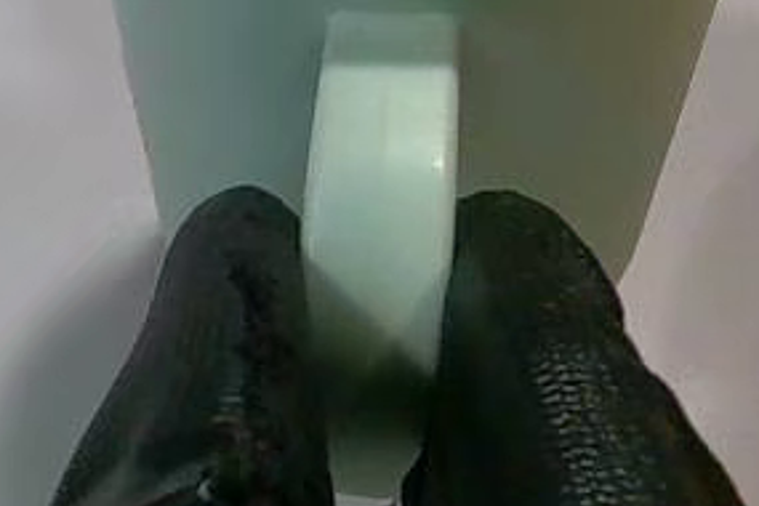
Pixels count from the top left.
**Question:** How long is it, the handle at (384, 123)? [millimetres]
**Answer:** About 41 mm.

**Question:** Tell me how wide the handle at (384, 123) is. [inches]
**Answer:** About 0.4 in.

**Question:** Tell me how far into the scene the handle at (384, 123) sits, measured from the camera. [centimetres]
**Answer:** About 8.7 cm.

